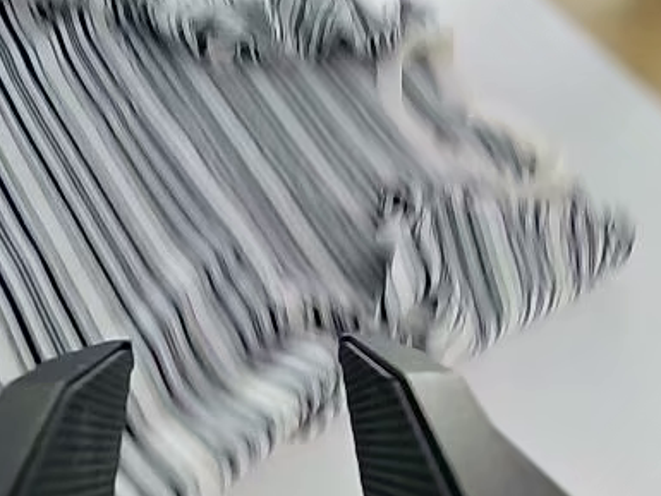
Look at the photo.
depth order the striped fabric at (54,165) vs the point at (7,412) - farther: striped fabric at (54,165)
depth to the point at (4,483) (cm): 5.4
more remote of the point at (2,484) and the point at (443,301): point at (443,301)
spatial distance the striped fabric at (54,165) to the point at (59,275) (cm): 5.2
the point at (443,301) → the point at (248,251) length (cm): 8.0
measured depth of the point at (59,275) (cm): 17.3
